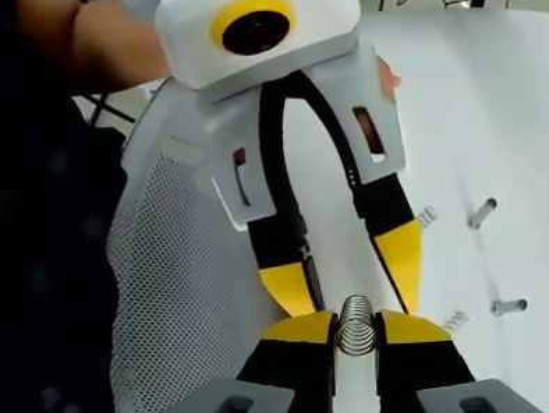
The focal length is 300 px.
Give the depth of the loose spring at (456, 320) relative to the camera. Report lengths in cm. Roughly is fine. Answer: 24 centimeters.
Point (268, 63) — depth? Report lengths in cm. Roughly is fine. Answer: 11 centimeters.
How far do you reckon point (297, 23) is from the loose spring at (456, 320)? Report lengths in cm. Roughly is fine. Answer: 29 centimeters.
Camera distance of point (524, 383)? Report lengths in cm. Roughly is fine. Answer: 18 centimeters.
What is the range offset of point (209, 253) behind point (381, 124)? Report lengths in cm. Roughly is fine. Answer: 17 centimeters.
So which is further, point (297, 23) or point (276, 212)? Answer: Point (276, 212).
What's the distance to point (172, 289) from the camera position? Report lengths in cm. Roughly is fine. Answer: 24 centimeters.
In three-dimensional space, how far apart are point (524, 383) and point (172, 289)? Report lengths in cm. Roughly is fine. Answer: 36 centimeters.
